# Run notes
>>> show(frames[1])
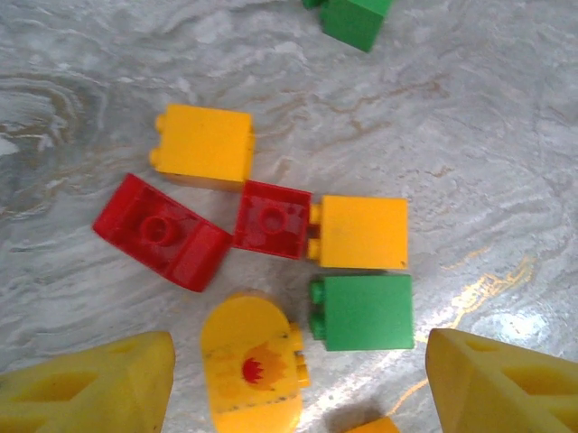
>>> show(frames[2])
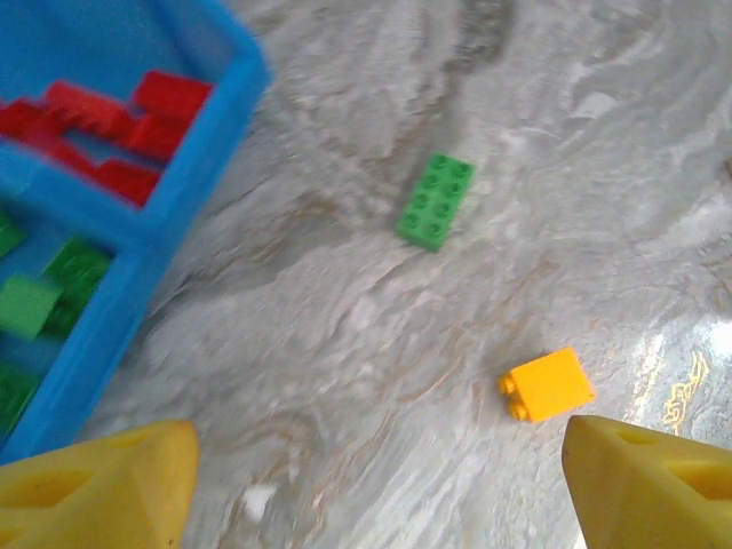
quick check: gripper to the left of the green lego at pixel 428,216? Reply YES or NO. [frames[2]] YES
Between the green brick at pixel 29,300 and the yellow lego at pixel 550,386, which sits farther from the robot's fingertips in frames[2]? The green brick
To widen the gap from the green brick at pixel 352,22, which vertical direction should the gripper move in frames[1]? Down
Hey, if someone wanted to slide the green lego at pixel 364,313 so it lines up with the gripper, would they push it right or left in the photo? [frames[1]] Left
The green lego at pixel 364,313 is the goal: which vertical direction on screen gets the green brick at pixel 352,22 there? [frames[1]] Down
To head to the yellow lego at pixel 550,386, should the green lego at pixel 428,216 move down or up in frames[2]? Down
